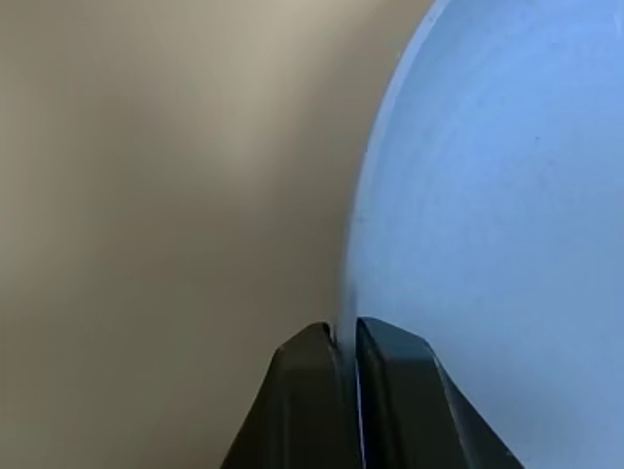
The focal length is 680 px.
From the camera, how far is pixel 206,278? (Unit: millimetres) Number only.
115
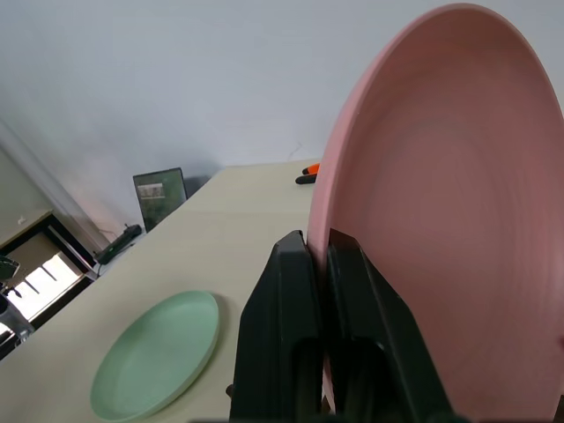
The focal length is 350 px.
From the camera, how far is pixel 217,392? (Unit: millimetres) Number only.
370
